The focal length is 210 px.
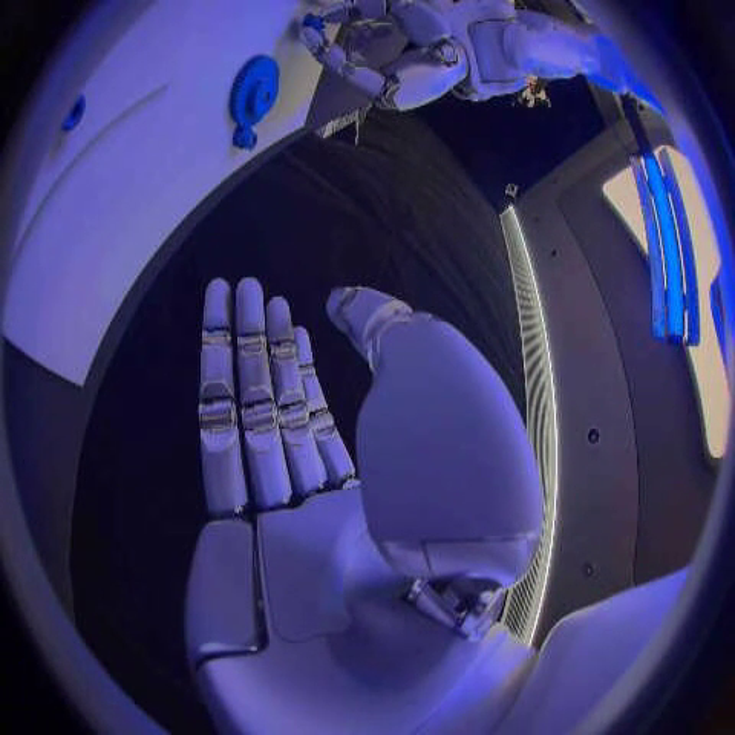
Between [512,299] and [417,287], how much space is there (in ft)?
4.53

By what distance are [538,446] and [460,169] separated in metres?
2.25

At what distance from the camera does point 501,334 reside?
1270 millimetres

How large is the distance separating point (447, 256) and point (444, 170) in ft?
3.16

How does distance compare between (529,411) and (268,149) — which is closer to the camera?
(268,149)

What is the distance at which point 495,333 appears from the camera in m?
1.21

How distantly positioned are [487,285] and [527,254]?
3.178ft

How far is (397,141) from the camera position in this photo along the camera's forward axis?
3.581ft

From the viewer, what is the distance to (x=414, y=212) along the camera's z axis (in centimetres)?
96.6

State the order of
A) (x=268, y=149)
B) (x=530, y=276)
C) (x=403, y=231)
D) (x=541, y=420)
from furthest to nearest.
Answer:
(x=530, y=276)
(x=541, y=420)
(x=403, y=231)
(x=268, y=149)

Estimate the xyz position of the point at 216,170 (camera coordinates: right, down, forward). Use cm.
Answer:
(-14.6, -15.6, 13.9)

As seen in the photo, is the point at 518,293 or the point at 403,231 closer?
the point at 403,231

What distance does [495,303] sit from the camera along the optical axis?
51.94 inches

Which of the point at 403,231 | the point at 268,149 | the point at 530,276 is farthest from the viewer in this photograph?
the point at 530,276

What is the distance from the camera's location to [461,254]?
1.17 metres

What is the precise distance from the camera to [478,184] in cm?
196.5

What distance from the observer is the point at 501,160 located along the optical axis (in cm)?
161.7

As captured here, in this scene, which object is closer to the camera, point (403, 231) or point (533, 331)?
point (403, 231)

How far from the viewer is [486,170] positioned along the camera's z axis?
1807 millimetres

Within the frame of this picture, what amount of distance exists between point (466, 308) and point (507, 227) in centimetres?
187.1

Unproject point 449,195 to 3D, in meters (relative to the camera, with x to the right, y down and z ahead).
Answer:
(0.669, -1.058, 1.311)

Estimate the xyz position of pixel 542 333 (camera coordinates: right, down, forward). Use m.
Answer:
(1.499, -0.218, 1.328)

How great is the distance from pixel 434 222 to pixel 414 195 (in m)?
0.17
